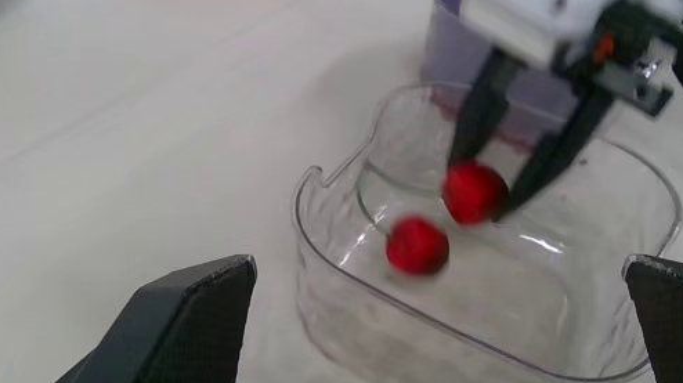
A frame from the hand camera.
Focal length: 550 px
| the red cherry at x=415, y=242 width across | 3 cm |
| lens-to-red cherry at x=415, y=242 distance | 27 cm |
